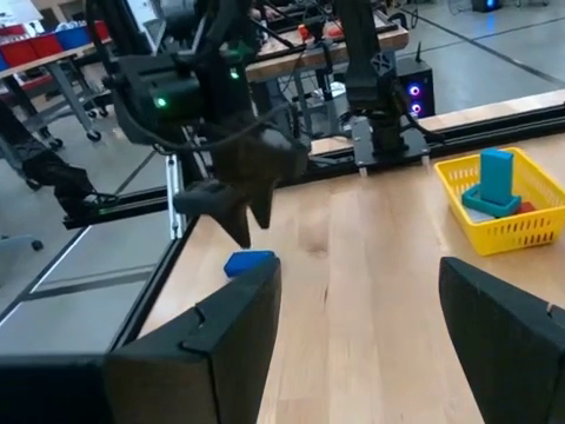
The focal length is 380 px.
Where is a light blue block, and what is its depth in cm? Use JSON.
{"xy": [496, 184], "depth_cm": 45.0}
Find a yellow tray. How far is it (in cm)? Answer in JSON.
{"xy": [532, 229], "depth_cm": 40.7}
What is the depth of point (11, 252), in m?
2.587
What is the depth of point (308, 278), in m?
0.469
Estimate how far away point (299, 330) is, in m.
0.403
